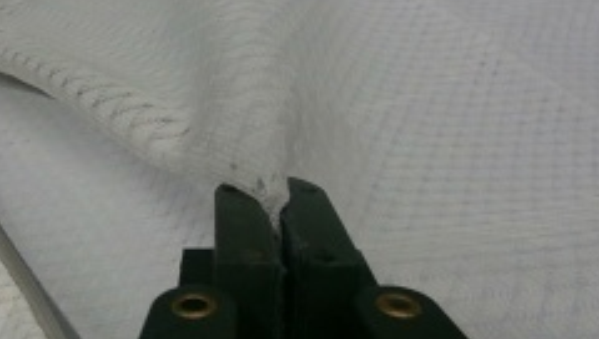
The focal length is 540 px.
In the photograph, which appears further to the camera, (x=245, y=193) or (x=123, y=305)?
(x=123, y=305)

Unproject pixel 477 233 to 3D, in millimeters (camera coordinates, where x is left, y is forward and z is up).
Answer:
(-62, 203, -23)

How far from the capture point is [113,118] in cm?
16.3

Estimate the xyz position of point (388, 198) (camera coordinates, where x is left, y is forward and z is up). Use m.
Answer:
(-0.032, 0.207, -0.011)

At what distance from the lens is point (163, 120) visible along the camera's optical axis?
0.161 m

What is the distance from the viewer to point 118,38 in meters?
0.237

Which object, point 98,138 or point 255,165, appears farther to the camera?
point 98,138

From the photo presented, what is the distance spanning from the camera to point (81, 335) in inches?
6.50

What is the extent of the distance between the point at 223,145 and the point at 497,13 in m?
0.185

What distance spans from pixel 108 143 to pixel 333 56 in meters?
0.104

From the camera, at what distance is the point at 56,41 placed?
0.765ft

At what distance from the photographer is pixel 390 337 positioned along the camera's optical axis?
0.067 metres

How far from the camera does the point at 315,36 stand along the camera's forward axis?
248 mm

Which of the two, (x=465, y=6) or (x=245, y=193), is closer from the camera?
(x=245, y=193)

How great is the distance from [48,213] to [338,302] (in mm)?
147

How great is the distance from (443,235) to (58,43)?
180 millimetres

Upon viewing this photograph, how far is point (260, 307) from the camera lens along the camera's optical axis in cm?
7.9

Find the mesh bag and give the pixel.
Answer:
[462,78]
